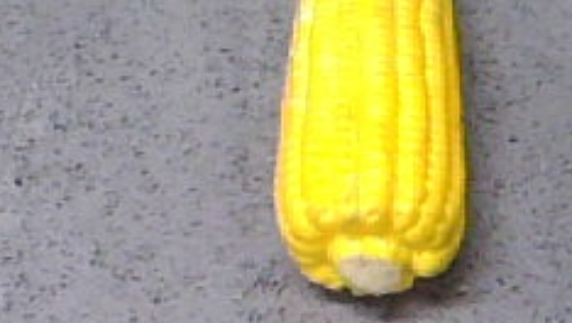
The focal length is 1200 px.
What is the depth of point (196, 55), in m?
0.40
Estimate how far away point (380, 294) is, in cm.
33.5
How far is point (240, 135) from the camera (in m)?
0.38
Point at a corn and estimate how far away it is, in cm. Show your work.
Location: (372, 170)
Edge pixels: (289, 72), (458, 72)
Size in pixels = 458 - 289 = 169 px
Real size: about 4.7 cm
Distance from the camera = focal length * real size / size in pixels = 1200 * 4.7 / 169 = 33.4 cm
